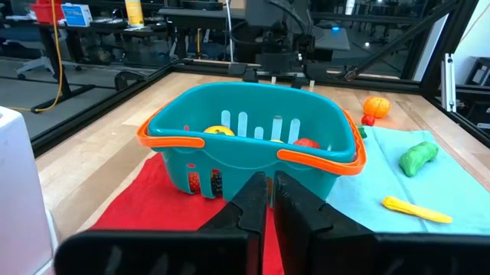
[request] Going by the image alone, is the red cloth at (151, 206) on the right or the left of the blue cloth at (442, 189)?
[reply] left
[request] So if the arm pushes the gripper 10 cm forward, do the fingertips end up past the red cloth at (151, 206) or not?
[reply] no
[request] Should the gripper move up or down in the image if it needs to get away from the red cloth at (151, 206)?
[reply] up
